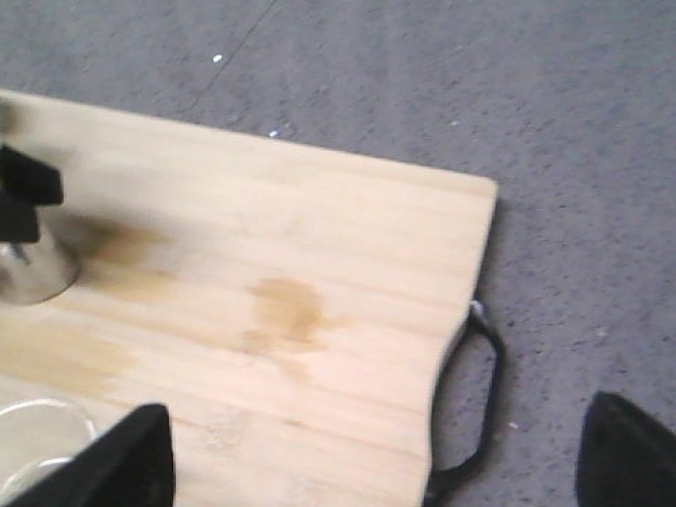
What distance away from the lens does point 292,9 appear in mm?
554

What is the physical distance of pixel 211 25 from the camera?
21.34 inches

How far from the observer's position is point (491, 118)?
1.464 feet

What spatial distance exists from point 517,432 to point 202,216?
0.20 meters

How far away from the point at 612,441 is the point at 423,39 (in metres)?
0.46

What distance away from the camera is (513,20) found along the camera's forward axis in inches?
20.84

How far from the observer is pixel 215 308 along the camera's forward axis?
329 mm

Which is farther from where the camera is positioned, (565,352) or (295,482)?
(565,352)

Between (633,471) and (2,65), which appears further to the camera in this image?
(2,65)

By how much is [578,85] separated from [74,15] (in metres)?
0.39

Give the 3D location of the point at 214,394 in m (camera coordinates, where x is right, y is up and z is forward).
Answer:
(-0.053, -0.061, 0.297)

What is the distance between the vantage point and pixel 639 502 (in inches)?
3.56

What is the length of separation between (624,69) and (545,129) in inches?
3.72

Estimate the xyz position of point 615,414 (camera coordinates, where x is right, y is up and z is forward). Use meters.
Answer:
(0.042, -0.025, 0.101)

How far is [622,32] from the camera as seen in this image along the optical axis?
50.8cm

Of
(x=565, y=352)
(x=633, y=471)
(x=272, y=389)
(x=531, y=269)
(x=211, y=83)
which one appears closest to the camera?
(x=633, y=471)

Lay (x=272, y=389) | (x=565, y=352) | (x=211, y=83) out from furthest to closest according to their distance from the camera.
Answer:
(x=211, y=83) → (x=565, y=352) → (x=272, y=389)

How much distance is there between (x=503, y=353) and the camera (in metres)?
0.31

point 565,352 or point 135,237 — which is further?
point 135,237

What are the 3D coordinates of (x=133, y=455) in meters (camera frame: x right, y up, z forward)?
(-0.028, -0.028, 0.096)

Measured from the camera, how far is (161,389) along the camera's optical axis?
0.983 feet

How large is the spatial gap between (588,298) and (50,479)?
30.1cm

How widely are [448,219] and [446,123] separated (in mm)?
109
